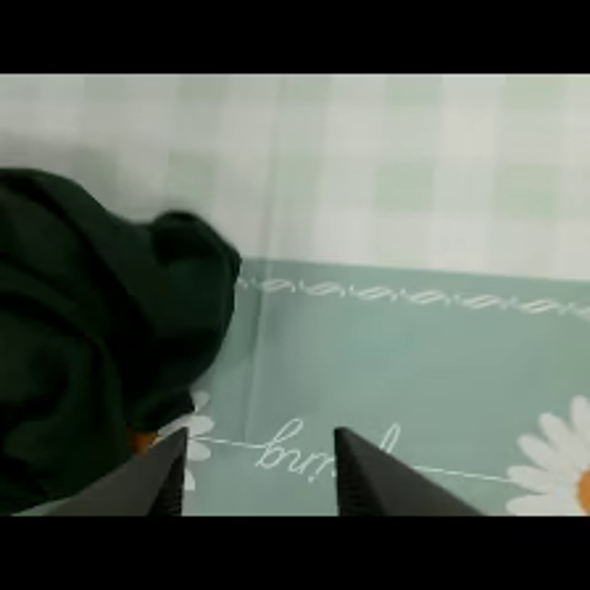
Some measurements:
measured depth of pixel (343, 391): 414 millimeters.
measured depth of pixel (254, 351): 431 millimeters.
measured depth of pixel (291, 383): 423 millimeters.
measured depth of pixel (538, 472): 382 millimeters.
